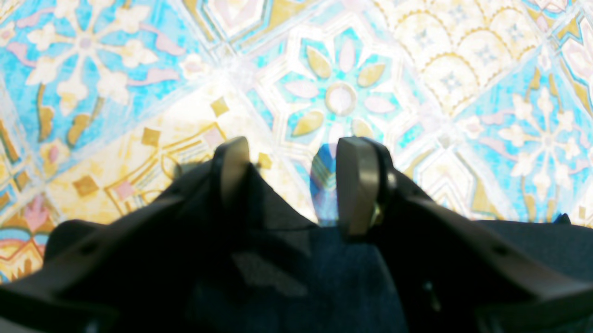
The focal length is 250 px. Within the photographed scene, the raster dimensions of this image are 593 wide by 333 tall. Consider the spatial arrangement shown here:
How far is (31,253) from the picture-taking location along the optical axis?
10.3 cm

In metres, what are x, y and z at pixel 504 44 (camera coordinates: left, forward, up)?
(-0.120, 0.146, 0.074)

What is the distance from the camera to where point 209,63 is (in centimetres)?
12.0

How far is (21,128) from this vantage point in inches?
4.18

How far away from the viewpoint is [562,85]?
151 mm

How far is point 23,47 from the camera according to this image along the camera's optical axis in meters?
0.109

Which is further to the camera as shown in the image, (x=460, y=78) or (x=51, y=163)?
(x=460, y=78)

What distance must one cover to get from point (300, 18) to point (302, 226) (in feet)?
0.342

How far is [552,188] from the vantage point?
143mm

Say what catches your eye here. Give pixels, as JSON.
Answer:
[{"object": "t-shirt", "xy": [333, 277]}]

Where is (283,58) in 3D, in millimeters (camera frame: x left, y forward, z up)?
(9, 126, 55)

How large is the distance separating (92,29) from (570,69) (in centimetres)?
26.7

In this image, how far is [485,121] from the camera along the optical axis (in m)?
0.140

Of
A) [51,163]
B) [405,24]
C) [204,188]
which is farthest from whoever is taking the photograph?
[405,24]

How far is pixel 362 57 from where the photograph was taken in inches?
5.20

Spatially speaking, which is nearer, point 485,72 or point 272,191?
point 272,191

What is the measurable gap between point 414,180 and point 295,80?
80mm

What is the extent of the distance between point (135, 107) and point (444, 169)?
156mm
